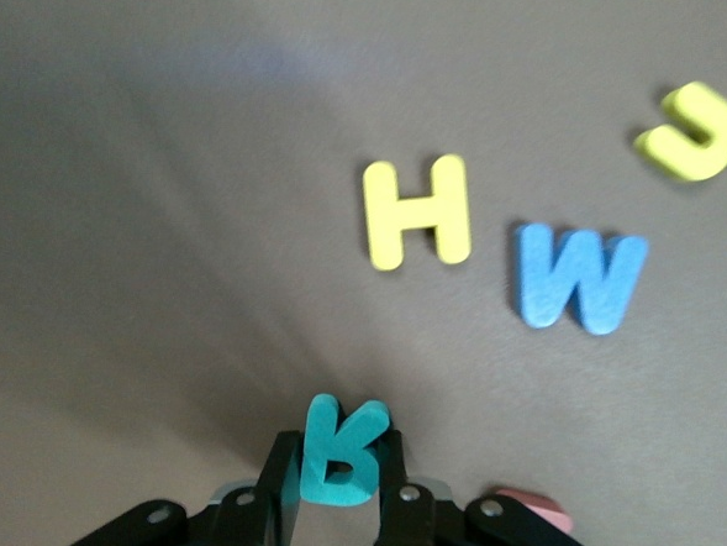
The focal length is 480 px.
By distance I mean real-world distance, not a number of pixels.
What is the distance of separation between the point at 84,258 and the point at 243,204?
0.054 metres

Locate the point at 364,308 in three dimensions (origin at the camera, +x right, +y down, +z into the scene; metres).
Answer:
(0.000, 0.011, 0.153)

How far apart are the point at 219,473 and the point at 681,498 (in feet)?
0.520

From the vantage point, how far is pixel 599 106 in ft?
0.480

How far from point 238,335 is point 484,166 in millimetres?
94

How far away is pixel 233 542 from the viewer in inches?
3.63

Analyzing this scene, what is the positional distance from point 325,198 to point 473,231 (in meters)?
0.048

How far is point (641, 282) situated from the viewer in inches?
5.98

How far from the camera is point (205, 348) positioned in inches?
6.09

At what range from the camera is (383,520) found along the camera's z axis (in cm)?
10.6

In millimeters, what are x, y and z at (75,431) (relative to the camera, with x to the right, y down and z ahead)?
(-96, 53, 158)

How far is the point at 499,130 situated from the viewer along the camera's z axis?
14.7 cm

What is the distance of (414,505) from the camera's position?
0.111 m

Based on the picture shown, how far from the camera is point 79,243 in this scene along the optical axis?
15.1 cm

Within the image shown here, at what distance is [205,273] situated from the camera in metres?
0.152

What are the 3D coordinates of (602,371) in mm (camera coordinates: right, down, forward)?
(79, 32, 155)

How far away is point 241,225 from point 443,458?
0.333ft

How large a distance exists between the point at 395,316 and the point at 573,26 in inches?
4.09
